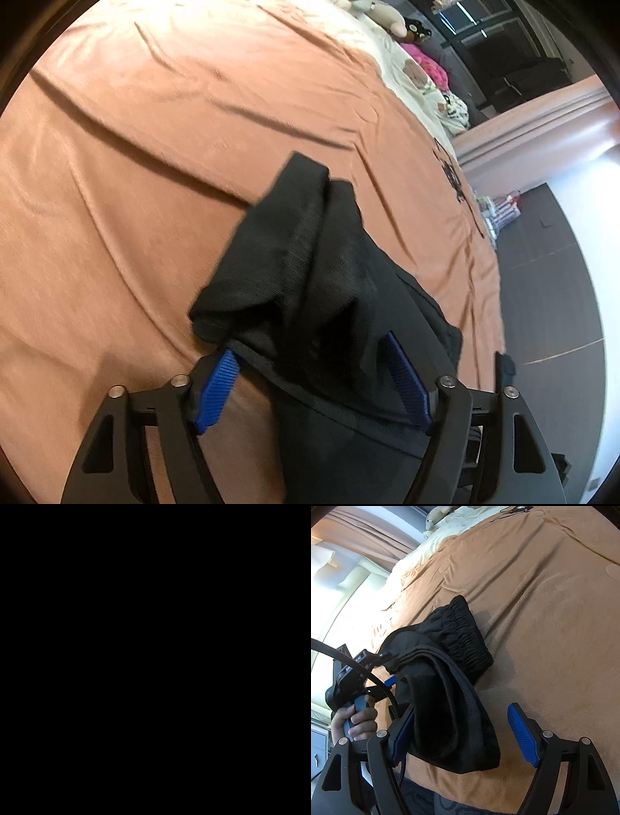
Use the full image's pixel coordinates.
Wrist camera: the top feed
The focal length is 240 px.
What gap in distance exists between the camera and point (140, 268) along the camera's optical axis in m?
0.087

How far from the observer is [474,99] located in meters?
1.460

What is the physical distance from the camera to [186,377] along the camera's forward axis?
71 millimetres

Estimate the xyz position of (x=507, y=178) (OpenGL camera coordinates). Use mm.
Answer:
(1426, 639, -1200)

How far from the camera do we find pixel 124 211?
0.086 metres

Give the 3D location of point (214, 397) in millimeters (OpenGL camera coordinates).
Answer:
(-34, -46, -70)

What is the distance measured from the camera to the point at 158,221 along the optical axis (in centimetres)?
9.8

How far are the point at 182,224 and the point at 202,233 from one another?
1.2cm

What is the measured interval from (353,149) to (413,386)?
0.266 meters

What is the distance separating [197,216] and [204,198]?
1.3cm

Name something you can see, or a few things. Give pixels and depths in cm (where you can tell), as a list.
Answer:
- black cable (458, 182)
- black pants (321, 294): 8.4 cm
- orange-brown bedspread (155, 147): 10.2 cm

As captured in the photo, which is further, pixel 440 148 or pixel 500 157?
pixel 500 157

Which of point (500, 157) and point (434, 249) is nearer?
point (434, 249)

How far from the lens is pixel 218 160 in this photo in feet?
0.438

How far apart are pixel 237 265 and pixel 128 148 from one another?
98mm

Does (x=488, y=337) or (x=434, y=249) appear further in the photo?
(x=488, y=337)

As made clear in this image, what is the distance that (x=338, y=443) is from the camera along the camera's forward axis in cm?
9.4

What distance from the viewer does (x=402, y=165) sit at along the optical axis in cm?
33.7
